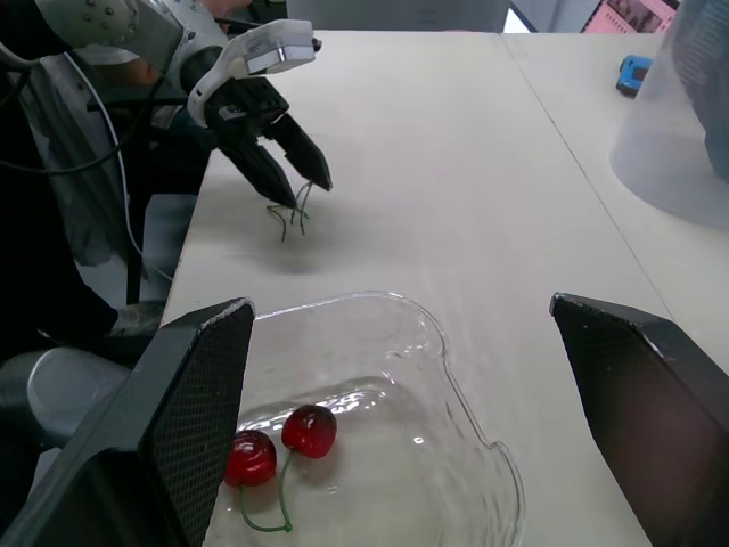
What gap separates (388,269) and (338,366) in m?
0.096

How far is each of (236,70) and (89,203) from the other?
0.779m

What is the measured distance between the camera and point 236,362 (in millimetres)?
89

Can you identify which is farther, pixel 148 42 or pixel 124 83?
pixel 124 83

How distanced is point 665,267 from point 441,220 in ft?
0.637

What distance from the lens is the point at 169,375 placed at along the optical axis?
6.4 cm

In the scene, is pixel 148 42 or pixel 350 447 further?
pixel 148 42

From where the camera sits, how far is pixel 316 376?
0.988 feet

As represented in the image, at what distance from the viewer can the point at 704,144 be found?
37.5 cm

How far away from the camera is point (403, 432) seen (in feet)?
0.907

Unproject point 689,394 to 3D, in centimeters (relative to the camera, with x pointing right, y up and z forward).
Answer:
(4.5, -1.7, 6.1)

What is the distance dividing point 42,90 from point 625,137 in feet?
3.083

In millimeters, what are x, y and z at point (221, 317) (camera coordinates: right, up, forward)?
(-27, -8, 82)

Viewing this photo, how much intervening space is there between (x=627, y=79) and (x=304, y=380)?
0.551 m

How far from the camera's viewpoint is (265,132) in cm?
37.4

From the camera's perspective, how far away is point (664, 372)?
6.6 cm

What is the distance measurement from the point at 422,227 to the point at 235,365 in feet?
1.064

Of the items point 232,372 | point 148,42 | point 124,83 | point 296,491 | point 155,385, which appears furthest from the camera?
point 124,83

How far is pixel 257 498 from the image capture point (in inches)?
9.83

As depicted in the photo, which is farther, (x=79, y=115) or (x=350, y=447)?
(x=79, y=115)

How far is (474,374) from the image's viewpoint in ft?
0.989

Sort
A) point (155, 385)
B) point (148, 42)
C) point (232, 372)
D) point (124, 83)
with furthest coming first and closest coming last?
point (124, 83), point (148, 42), point (232, 372), point (155, 385)

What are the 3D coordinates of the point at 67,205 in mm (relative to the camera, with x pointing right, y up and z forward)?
(-608, 139, 901)
